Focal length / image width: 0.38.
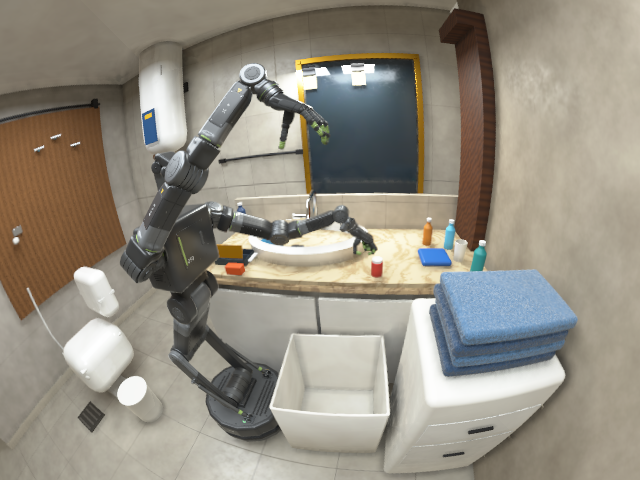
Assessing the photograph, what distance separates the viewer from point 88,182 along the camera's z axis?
63.61 inches

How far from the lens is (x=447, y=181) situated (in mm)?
1732

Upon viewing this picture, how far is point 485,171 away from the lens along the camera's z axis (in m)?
1.074

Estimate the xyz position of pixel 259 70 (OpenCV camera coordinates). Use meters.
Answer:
(-0.150, -0.419, 0.489)

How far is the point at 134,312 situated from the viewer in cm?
225.3

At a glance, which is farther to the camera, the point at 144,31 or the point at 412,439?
the point at 144,31

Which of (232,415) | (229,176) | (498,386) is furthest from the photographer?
(229,176)

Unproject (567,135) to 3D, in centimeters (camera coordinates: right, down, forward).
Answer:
(83.0, -35.0, 45.6)

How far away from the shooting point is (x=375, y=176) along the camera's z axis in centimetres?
181.7

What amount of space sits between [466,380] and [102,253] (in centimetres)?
302.1

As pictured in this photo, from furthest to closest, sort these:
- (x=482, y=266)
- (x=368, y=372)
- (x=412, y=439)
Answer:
(x=368, y=372) > (x=482, y=266) > (x=412, y=439)

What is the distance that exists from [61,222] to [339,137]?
8.684ft

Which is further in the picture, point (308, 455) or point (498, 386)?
point (308, 455)

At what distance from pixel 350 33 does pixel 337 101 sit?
59.9cm

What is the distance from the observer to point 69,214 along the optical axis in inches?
56.02

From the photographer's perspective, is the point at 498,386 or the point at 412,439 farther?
the point at 412,439

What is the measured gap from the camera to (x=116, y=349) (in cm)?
121.3

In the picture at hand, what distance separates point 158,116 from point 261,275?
64.80 inches

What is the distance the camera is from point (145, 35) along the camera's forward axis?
106.9 centimetres

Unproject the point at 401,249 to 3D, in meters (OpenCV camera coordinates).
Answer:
(0.481, 0.056, 1.385)

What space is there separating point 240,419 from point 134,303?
2.210m

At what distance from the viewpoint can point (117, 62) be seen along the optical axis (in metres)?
1.262

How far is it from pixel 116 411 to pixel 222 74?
2.944 m
